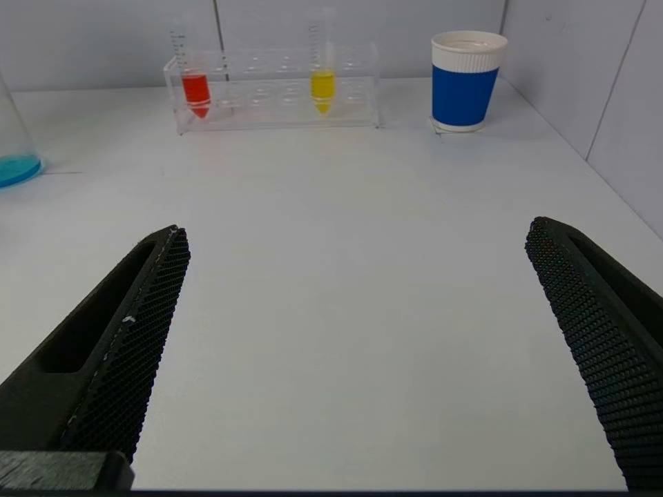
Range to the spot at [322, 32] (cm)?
about 64 cm
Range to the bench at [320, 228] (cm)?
about 37 cm
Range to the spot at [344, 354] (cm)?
about 27 cm
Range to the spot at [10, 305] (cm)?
about 31 cm
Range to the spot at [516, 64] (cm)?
about 61 cm
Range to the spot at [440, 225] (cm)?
about 37 cm
